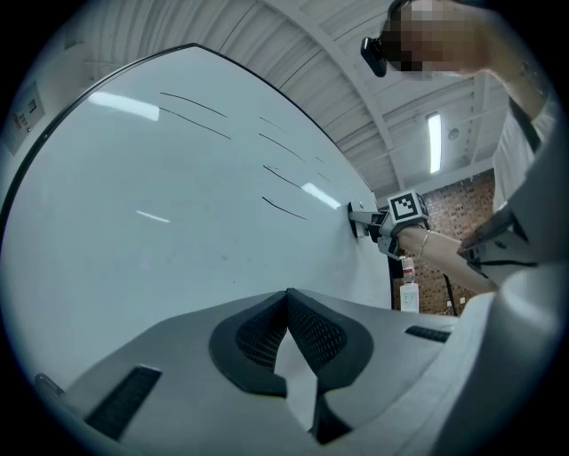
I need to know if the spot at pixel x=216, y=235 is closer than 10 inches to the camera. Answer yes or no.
Yes
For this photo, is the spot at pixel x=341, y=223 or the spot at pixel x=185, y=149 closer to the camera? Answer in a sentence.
Comparing how far the spot at pixel x=341, y=223 and the spot at pixel x=185, y=149 are from the camera, the nearer is the spot at pixel x=185, y=149.
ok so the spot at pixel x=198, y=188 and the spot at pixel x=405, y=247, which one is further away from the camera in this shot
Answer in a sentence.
Between the spot at pixel x=198, y=188 and the spot at pixel x=405, y=247, the one lying at greater depth is the spot at pixel x=405, y=247.
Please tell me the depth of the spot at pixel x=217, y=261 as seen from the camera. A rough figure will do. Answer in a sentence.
From where the picture was taken, the spot at pixel x=217, y=261 is about 4 inches away.
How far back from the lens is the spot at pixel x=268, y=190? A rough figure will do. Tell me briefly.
The spot at pixel x=268, y=190 sits 7 inches from the camera.
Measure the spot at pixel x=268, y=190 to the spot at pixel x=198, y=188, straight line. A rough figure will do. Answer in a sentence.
In the real scene, the spot at pixel x=268, y=190 and the spot at pixel x=198, y=188 are separated by 4 inches, point to point.
